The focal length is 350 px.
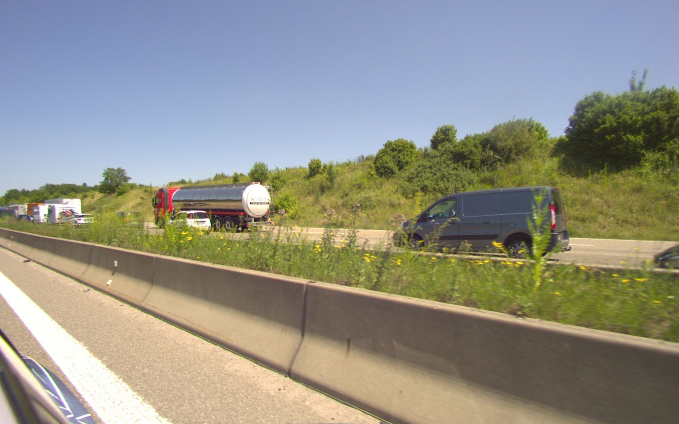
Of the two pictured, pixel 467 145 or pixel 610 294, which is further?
pixel 467 145

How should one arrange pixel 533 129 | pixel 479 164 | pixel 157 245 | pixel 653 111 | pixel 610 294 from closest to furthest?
1. pixel 610 294
2. pixel 157 245
3. pixel 653 111
4. pixel 479 164
5. pixel 533 129

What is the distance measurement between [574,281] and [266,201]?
2278 cm

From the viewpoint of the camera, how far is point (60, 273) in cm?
877

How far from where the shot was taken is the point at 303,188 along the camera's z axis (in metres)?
42.7

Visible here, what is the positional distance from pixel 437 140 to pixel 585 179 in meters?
13.3

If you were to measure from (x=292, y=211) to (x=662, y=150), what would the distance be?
3045 centimetres

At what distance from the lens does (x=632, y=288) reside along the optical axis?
8.01ft

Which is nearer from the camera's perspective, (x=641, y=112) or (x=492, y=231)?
(x=492, y=231)

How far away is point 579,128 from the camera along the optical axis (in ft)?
86.8

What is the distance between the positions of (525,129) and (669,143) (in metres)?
9.15

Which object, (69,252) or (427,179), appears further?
(427,179)

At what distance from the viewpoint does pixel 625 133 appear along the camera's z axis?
23.4 metres

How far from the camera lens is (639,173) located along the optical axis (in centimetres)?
2236

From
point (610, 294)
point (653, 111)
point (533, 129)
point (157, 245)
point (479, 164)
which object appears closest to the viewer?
point (610, 294)

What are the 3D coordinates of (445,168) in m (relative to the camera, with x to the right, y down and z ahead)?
(9.90, -3.64, 31.27)

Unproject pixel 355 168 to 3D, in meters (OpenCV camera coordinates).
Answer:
(2.53, -5.06, 42.79)

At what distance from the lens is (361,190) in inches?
1415

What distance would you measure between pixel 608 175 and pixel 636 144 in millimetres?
2695

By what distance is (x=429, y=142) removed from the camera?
35655 millimetres

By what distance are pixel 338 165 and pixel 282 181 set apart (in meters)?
7.82

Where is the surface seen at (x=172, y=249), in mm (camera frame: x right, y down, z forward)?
(-3413, 801, 7447)

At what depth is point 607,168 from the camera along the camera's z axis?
22926 mm
